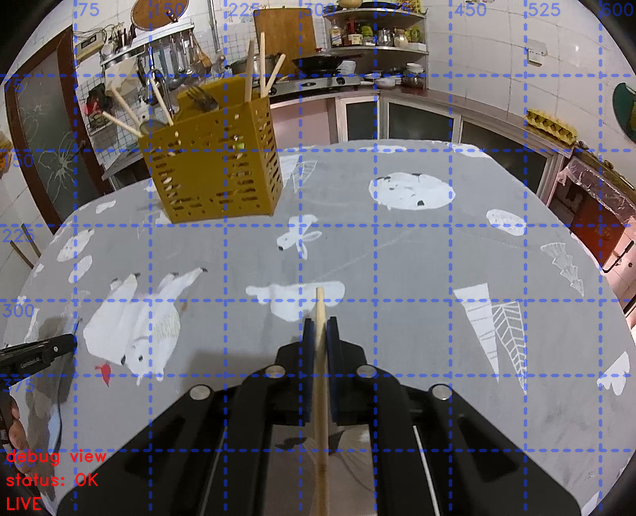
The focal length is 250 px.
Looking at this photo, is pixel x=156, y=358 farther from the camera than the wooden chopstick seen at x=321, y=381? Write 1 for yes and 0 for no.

1

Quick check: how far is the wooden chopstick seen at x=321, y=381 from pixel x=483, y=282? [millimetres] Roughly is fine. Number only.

158

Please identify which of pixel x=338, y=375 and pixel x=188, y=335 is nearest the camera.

pixel x=338, y=375

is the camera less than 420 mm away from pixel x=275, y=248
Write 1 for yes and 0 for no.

1

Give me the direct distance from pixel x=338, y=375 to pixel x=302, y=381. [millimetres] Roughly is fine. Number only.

13

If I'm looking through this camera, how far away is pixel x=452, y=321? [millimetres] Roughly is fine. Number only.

155

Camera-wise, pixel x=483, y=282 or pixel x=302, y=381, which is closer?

pixel x=302, y=381

